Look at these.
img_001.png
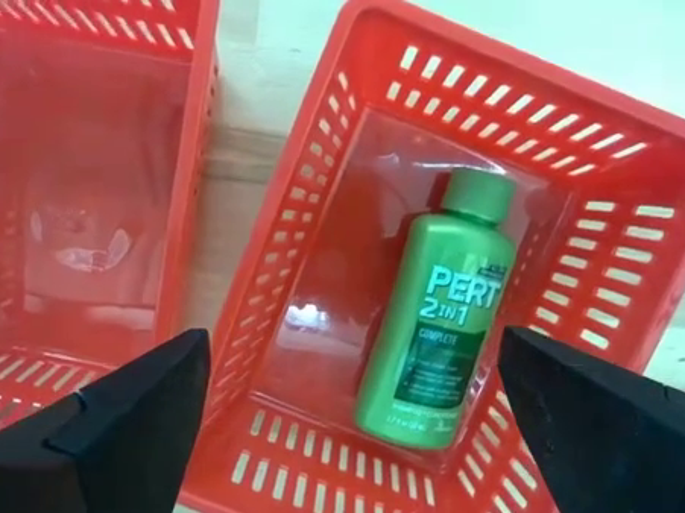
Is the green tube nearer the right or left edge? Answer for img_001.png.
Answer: Right.
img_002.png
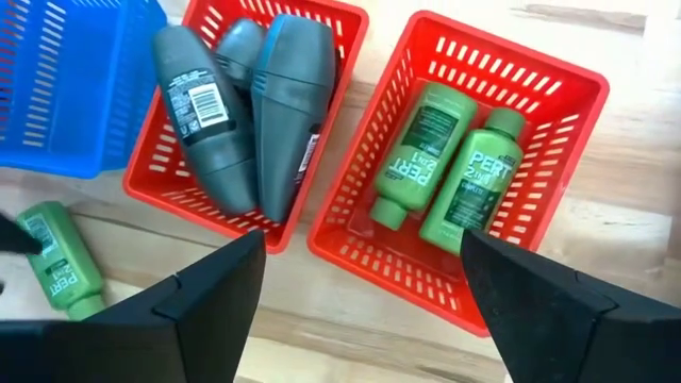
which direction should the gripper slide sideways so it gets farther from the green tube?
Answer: Left.
